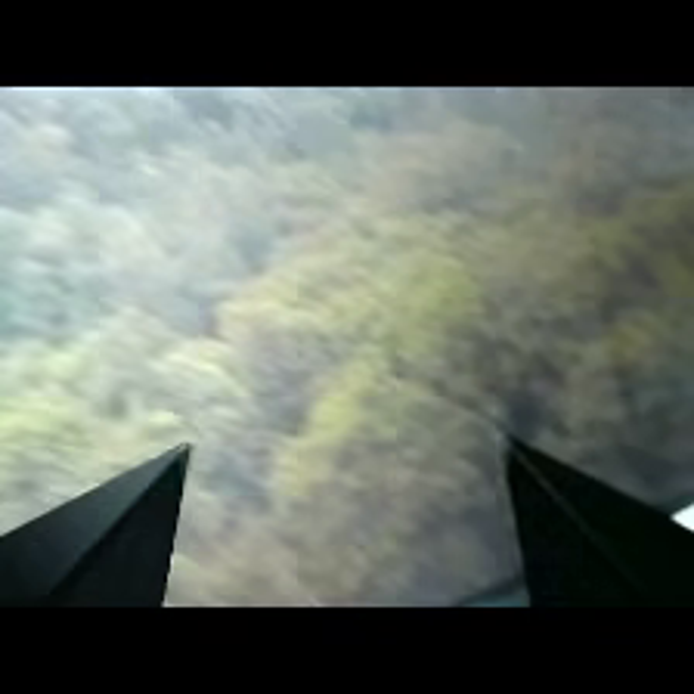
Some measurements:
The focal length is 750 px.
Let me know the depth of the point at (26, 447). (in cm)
Estimated at 32.2 centimeters.
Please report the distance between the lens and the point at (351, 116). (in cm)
It's roughly 37.9 centimeters from the lens.
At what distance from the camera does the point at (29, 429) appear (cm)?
About 32.2 centimeters from the camera.
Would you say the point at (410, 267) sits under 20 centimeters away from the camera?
no
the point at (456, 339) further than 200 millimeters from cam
yes
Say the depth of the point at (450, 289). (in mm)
It's 402 millimeters away.
